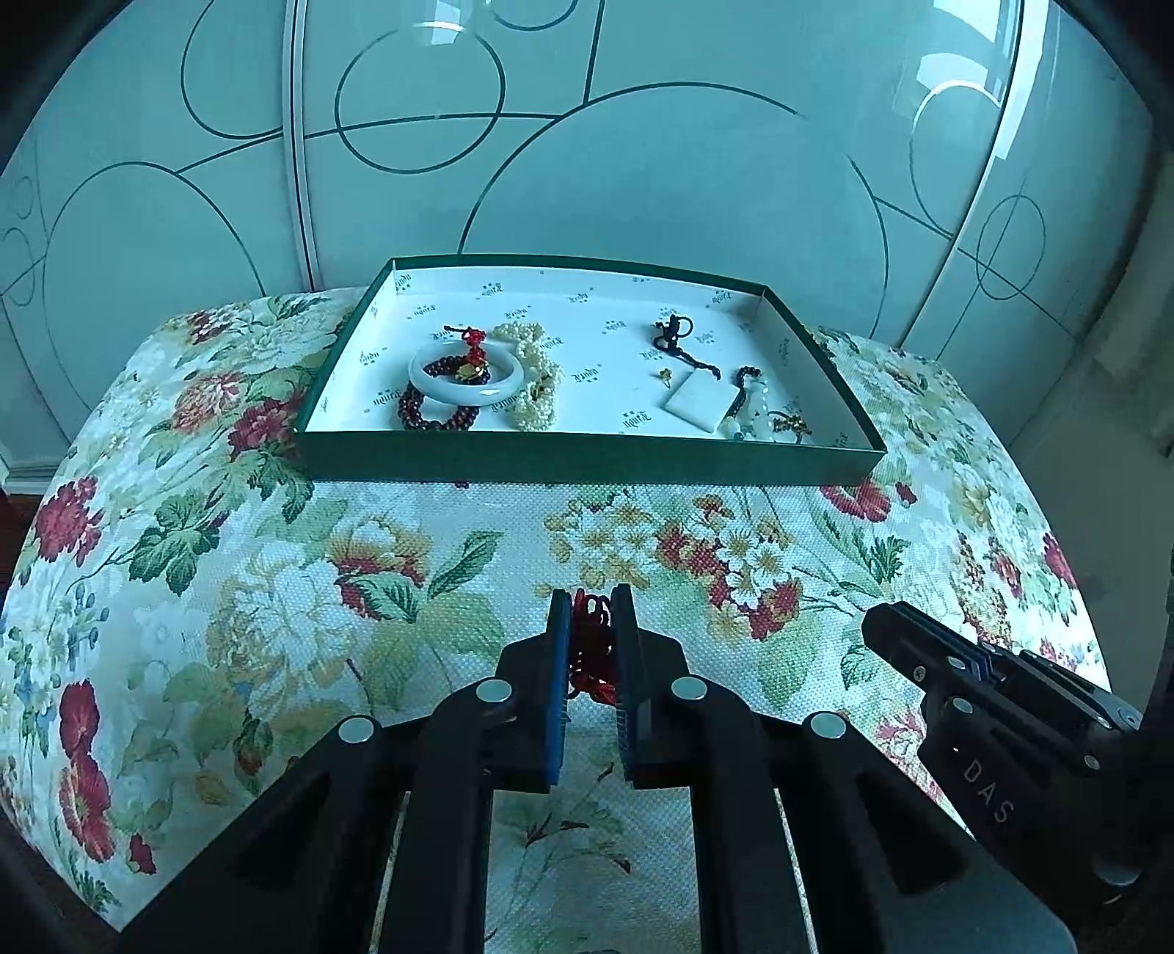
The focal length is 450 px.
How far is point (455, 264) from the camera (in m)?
0.317
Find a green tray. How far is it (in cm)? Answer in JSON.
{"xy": [587, 459], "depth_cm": 21.2}
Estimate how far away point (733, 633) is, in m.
0.186
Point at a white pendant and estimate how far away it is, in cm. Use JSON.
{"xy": [701, 403], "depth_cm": 27.5}
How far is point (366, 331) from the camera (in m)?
0.270
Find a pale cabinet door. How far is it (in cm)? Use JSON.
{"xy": [660, 183], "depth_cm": 33.4}
